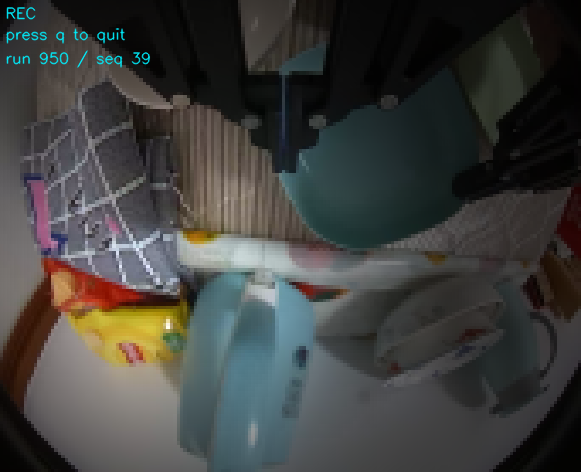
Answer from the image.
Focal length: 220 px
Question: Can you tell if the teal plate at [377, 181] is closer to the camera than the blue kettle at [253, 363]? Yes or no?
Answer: no

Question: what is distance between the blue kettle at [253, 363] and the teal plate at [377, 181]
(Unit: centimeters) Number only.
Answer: 14.3

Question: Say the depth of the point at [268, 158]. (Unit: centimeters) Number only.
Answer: 17.1

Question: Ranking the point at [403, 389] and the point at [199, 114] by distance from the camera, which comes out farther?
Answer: point at [403, 389]

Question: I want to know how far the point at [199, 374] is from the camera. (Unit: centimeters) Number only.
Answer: 15.1

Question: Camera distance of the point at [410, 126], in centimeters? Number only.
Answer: 13.0

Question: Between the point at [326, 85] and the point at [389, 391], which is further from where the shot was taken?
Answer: point at [389, 391]

